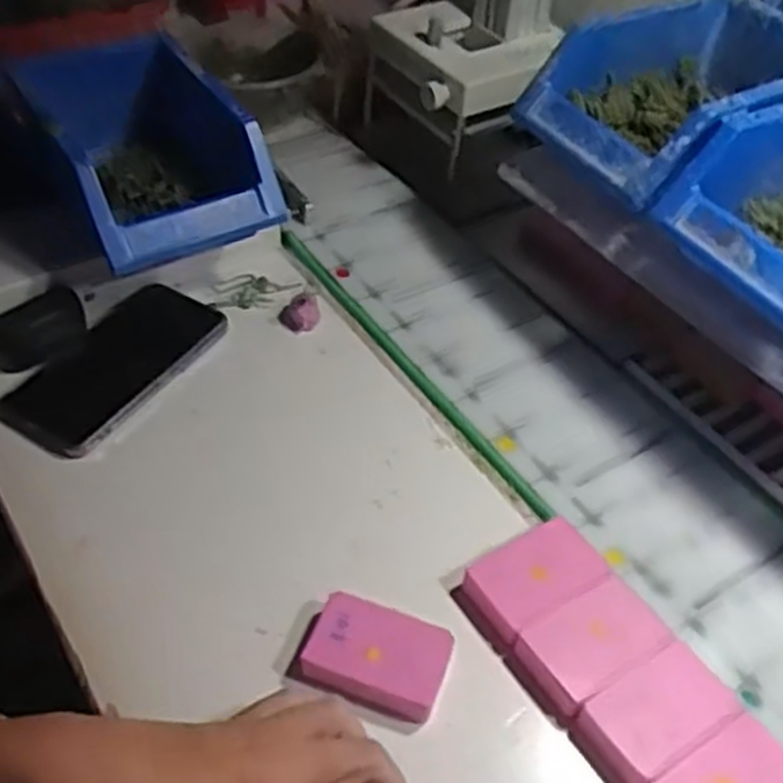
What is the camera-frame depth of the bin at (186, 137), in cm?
62.0
